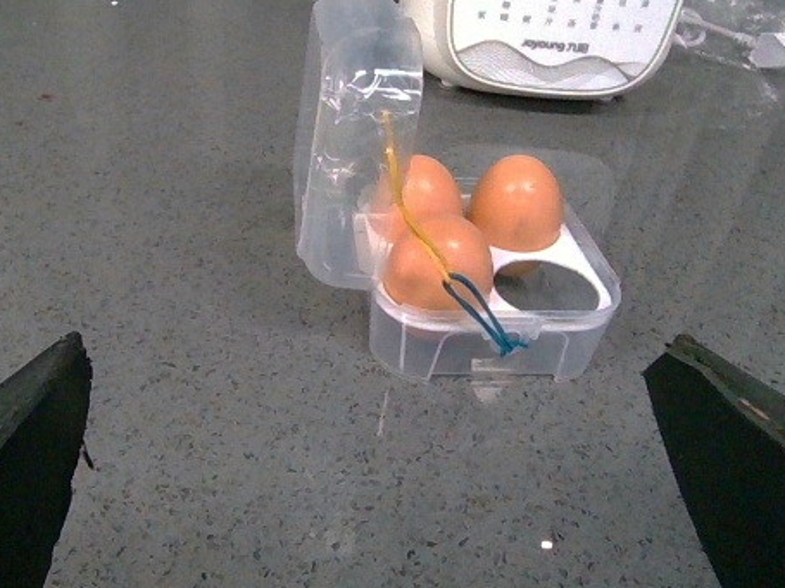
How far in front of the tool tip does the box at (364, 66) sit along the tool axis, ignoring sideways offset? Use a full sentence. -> Projected onto the approach axis, the distance from the fingertips to the box at (364, 66) comes to 133 mm.
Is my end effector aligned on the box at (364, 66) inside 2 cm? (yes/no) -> Yes
